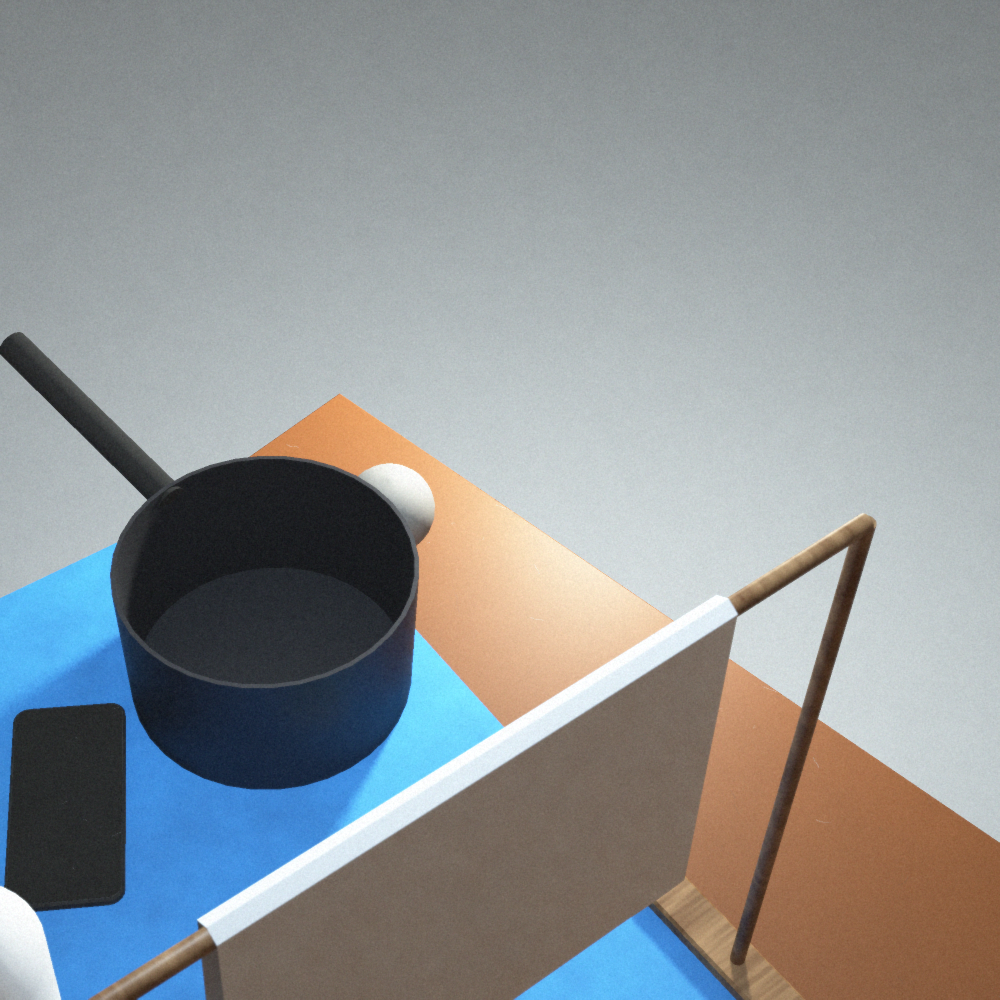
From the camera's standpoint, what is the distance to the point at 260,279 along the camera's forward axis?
2.52 m

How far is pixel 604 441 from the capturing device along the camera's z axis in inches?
92.22

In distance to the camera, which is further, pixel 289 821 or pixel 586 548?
pixel 586 548

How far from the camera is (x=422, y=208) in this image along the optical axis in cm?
264.6

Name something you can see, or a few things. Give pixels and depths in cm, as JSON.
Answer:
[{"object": "pot", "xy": [253, 604], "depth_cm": 131.7}]

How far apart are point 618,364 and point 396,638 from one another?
1.31 m

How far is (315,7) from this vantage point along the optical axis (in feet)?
9.80

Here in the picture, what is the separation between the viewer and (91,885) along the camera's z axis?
1150 mm

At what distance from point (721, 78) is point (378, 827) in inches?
93.50

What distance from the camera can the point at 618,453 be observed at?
232.9 centimetres

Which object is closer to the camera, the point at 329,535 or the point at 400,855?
the point at 400,855

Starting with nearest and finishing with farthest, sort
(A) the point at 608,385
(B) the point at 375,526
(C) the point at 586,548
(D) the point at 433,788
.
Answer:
(D) the point at 433,788 → (B) the point at 375,526 → (C) the point at 586,548 → (A) the point at 608,385

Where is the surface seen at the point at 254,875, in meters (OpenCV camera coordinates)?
(-0.157, 0.239, 1.171)

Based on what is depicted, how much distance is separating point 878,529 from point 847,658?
214 mm

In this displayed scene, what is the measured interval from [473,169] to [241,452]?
2.181 feet

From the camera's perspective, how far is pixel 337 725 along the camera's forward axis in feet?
3.88

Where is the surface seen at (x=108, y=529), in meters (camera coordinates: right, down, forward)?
(-0.468, 0.035, 2.196)

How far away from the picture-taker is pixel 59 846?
1168mm
